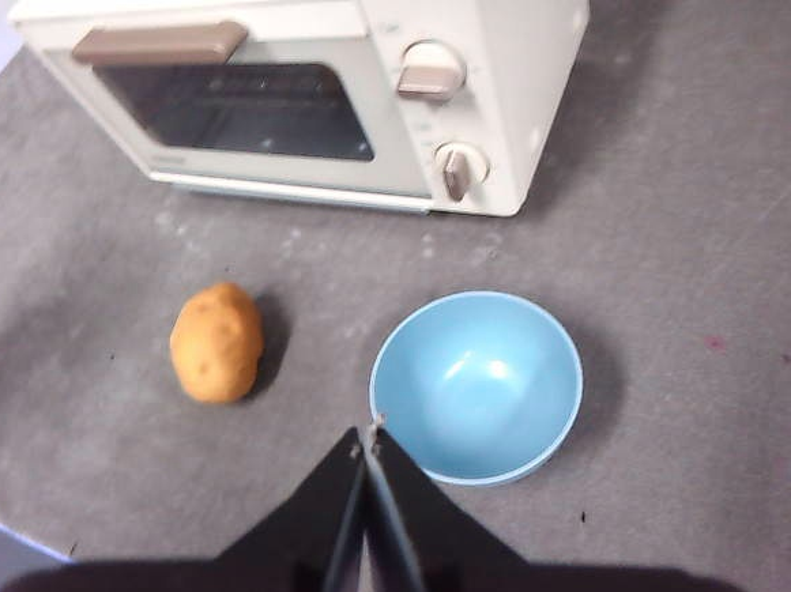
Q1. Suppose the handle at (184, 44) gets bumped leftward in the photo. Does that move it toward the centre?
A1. no

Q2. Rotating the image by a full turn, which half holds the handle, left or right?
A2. left

